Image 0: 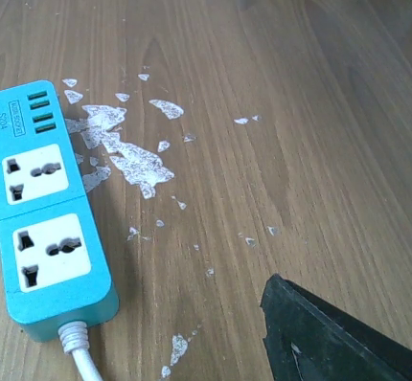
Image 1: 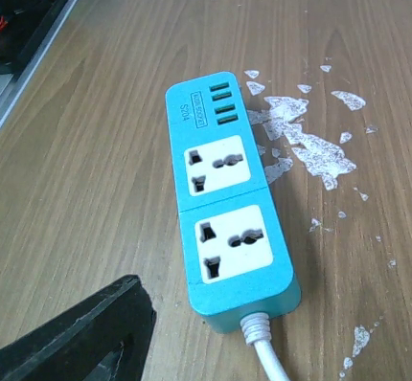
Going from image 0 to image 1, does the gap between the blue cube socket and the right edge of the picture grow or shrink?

shrink

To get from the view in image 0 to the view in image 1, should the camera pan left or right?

left

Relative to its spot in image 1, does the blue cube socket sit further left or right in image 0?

left

